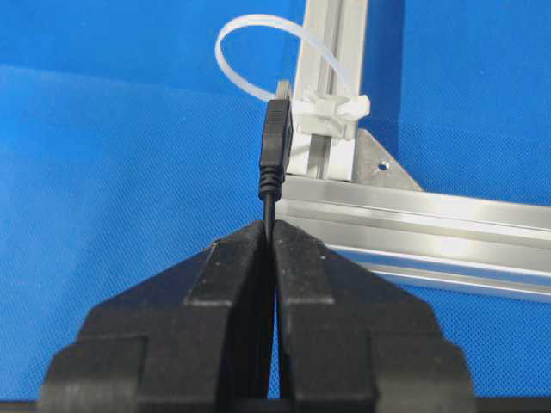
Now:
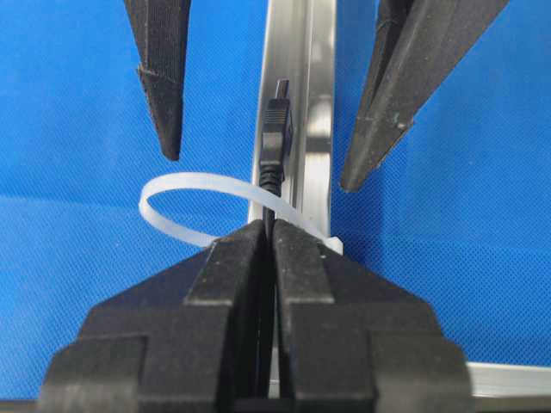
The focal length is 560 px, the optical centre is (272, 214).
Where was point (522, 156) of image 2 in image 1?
[525, 69]
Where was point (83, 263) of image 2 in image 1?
[156, 130]
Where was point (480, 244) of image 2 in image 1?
[485, 133]
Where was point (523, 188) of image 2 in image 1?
[525, 94]
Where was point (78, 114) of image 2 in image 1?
[154, 21]
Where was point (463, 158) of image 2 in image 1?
[475, 69]
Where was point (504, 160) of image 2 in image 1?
[510, 72]
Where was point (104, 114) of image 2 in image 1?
[175, 22]
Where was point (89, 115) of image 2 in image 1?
[163, 22]
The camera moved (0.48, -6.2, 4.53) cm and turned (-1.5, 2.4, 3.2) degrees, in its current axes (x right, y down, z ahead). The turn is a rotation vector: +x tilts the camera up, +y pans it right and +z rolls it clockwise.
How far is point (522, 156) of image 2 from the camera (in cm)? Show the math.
Match in image 1: (525, 69)
Lens distortion: small
With the camera's turn undone = (525, 69) rotated by (1.5, -2.4, -3.2) degrees = (490, 43)
Shift in y = 43 - 156 = -113 px
Pixels from centre = 43 - 214 = -171 px
Depth = (focal length * move down - pixels from centre * move ahead) / shift = (560 * (-6.2) - (-171) * 4.53) / (-113) = (-3472 - (-774.63)) / (-113) = -2697.37 / (-113) = 23.9 cm
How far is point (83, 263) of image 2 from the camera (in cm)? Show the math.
Match in image 1: (156, 130)
Lens distortion: small
With the camera's turn undone = (156, 130) rotated by (1.5, -2.4, -3.2) degrees = (126, 121)
Shift in y = 121 - 263 = -142 px
Pixels from centre = 121 - 214 = -93 px
Depth = (focal length * move down - pixels from centre * move ahead) / shift = (560 * (-6.2) - (-93) * 4.53) / (-142) = (-3472 - (-421.29)) / (-142) = -3050.71 / (-142) = 21.5 cm
